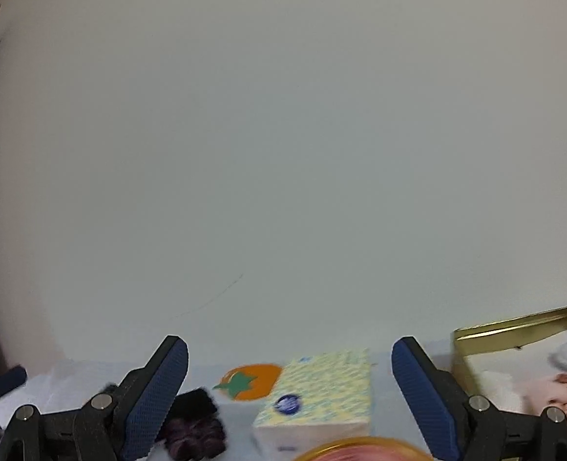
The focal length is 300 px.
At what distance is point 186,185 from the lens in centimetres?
40.4

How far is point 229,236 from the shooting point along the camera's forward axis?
40.3cm

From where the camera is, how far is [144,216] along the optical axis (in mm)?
422

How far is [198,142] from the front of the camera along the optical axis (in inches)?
15.49

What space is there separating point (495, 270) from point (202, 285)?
0.421 m

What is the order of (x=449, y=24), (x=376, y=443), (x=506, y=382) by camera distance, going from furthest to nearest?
(x=449, y=24) > (x=506, y=382) > (x=376, y=443)

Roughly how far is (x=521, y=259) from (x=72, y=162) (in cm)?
74.5

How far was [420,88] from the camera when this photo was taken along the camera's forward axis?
0.339 meters

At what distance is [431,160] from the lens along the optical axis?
13.77 inches

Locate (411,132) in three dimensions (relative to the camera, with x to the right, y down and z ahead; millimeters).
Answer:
(162, -127, 349)

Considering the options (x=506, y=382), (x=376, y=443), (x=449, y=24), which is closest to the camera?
(x=376, y=443)

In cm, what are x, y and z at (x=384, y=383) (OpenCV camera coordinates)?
(11.5, 17.2, 29.9)

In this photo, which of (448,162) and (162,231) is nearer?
(448,162)

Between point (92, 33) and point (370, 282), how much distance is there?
63.3cm

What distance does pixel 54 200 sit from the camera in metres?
0.452

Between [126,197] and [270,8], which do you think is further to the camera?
[126,197]

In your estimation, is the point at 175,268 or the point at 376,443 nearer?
the point at 376,443

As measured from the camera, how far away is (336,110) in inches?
14.17

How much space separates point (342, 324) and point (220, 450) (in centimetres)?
23.5

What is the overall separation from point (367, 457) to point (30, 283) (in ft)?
2.293

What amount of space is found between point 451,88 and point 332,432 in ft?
1.367

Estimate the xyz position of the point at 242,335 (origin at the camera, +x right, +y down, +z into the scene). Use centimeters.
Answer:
(-5.9, 14.9, 41.4)

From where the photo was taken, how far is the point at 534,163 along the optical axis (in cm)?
32.4
